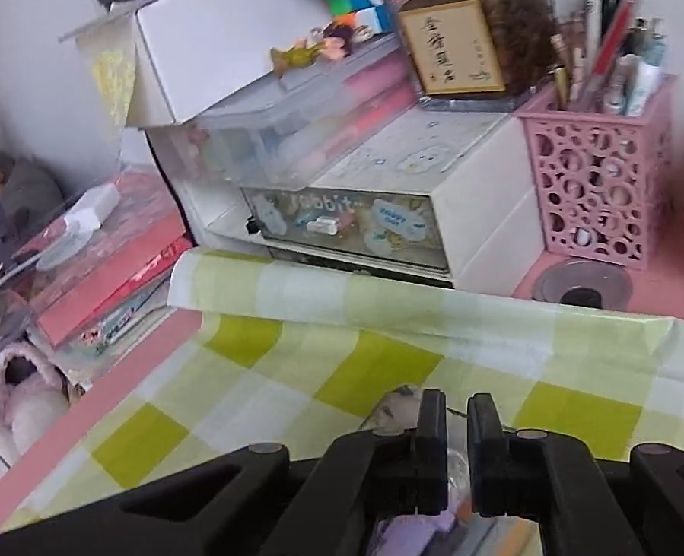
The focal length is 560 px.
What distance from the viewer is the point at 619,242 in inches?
11.95

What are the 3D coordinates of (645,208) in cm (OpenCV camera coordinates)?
(16.3, -3.8, 27.4)

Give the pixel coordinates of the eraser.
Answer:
(396, 408)

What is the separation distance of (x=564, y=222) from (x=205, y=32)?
0.236m

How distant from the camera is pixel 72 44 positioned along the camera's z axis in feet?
2.290

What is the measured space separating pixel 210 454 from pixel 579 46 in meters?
0.302

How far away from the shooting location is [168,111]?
0.288m

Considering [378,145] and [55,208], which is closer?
[378,145]

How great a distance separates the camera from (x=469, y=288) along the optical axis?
28.3 cm

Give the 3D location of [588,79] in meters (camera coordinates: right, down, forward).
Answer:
(0.126, -0.106, 0.265)

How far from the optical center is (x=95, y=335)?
0.580m

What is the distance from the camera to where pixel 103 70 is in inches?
12.09

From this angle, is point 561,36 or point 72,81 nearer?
point 561,36

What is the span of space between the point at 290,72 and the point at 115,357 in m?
0.392

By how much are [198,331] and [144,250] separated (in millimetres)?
262

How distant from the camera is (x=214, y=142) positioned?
1.021 feet

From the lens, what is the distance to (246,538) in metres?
0.074

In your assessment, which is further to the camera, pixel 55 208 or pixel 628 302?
pixel 55 208
